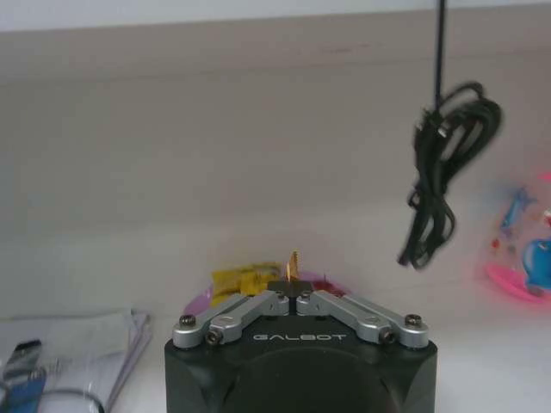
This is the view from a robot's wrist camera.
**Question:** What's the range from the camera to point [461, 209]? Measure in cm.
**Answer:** 52.7 cm.

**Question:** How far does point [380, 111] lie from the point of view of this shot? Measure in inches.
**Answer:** 18.8 in.

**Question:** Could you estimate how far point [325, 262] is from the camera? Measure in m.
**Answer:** 0.534 m.

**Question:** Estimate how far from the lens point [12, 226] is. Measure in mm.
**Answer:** 487 mm.

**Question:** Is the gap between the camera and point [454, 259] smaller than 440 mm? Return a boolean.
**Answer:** False

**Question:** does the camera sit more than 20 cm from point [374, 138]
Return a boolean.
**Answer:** True

